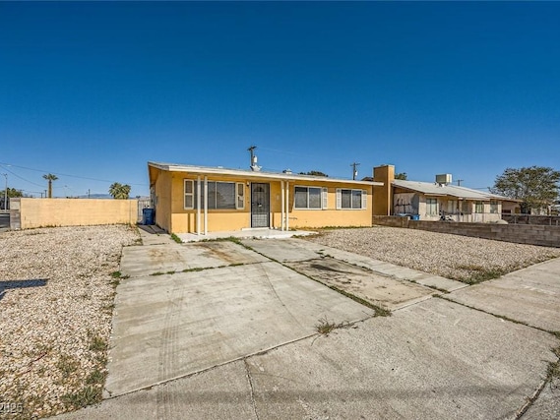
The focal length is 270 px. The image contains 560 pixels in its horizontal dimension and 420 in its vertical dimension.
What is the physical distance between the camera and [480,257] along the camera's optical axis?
721 cm

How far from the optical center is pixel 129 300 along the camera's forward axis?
363 cm

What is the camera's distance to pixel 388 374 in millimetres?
2183

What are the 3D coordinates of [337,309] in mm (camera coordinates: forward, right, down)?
(3447, 740, 1287)

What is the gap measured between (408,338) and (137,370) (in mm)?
2542

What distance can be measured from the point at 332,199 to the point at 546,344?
11.0 metres

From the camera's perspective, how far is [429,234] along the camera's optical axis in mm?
12127

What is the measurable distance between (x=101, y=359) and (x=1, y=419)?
68cm

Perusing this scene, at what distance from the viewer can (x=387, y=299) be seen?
12.6ft

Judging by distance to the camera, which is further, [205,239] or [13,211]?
[13,211]

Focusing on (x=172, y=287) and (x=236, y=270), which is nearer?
(x=172, y=287)

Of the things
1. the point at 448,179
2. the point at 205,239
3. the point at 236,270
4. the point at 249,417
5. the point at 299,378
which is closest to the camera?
the point at 249,417

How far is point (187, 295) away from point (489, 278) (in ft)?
18.0

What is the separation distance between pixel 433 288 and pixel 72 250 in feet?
28.1

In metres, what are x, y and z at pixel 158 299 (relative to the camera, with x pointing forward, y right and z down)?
(3.69, -1.66, 1.23)

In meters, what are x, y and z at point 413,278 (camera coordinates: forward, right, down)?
(4.97, 2.50, 1.29)

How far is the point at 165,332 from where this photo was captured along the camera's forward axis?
278 centimetres

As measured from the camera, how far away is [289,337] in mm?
2715

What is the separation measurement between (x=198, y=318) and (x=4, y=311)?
2.33m

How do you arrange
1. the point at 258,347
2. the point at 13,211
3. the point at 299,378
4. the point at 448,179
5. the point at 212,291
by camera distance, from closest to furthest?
the point at 299,378, the point at 258,347, the point at 212,291, the point at 13,211, the point at 448,179

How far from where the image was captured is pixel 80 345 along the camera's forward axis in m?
2.49

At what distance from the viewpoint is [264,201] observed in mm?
11672

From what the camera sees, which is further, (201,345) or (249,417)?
(201,345)
